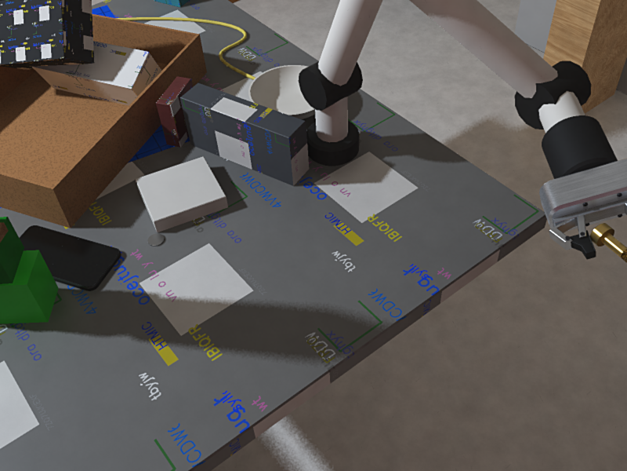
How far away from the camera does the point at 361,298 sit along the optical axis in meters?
0.84

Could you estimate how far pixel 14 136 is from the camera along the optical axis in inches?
42.99

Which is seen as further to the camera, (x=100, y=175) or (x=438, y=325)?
(x=438, y=325)

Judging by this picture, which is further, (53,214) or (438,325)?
(438,325)

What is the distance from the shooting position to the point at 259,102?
3.632 feet

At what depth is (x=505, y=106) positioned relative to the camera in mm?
2324

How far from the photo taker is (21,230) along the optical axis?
0.95 metres

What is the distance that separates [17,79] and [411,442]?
1090 mm

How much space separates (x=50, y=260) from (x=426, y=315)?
1077 millimetres

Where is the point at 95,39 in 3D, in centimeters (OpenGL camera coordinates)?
(-39.8, 35.7, -124.0)

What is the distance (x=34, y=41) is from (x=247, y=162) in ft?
1.28

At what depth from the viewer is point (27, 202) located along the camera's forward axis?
3.109 feet

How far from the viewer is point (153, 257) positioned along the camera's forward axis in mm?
906

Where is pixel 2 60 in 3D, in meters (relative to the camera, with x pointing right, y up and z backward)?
(-0.500, 0.282, -1.093)

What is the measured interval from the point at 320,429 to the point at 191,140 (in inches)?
31.37

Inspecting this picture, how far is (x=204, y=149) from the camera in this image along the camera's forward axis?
104.9 cm

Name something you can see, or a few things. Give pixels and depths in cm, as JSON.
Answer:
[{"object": "box", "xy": [106, 74], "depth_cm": 108.3}, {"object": "phone", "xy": [71, 257], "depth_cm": 90.3}]

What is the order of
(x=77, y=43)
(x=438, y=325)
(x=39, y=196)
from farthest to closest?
(x=438, y=325), (x=77, y=43), (x=39, y=196)
